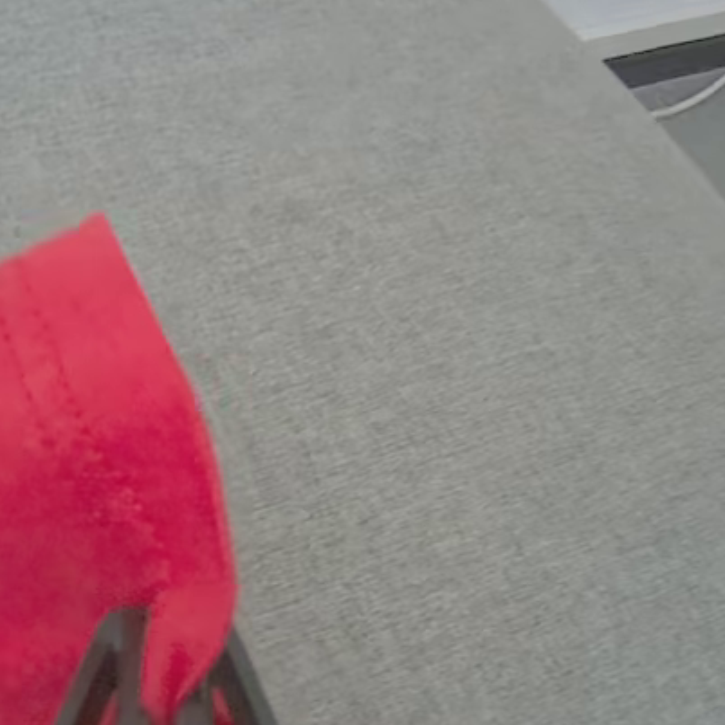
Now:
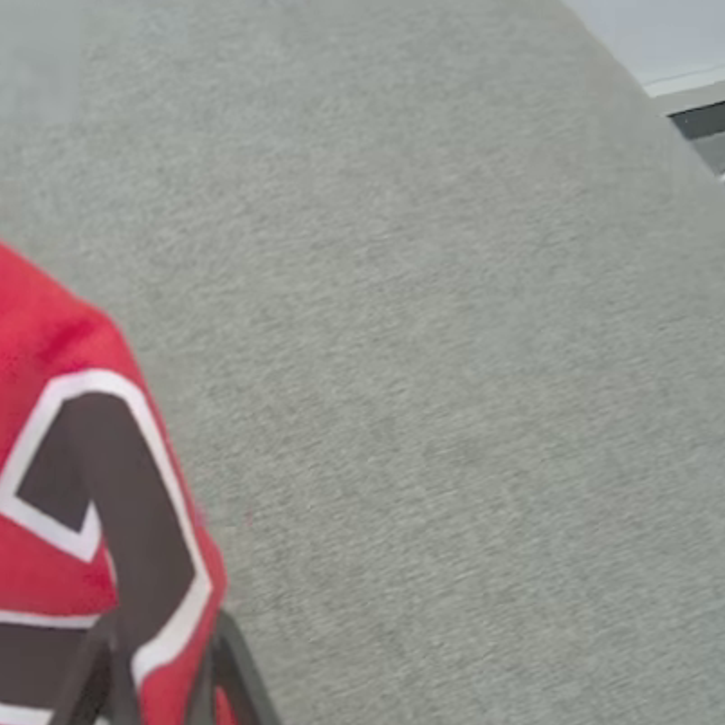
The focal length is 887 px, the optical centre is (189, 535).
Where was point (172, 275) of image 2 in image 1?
[16, 63]
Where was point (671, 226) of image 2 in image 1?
[513, 44]
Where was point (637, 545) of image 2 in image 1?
[462, 296]
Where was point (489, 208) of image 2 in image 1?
[335, 19]
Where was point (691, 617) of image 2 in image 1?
[513, 357]
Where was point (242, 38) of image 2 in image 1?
out of view
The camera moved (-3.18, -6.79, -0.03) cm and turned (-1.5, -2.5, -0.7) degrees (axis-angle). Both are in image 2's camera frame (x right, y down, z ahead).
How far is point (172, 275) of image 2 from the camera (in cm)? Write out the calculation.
Same point in image 1: (16, 63)
Lens distortion: small
Corrected for the turn = (16, 63) rotated by (1.5, 2.5, 0.7) degrees = (60, 35)
Disparity in y = 35 - 275 = -240 px
Pixels from centre = 35 - 535 = -500 px
Depth = (focal length * move down - pixels from centre * move ahead) / disparity = (887 * (-6.79) - (-500) * (-0.03)) / (-240) = (-6022.73 - 15) / (-240) = -6037.73 / (-240) = 25.2 cm
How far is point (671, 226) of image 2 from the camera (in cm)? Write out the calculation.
Same point in image 1: (513, 44)
Lens distortion: too large to triangulate
Depth by eye ≈ 27.2 cm
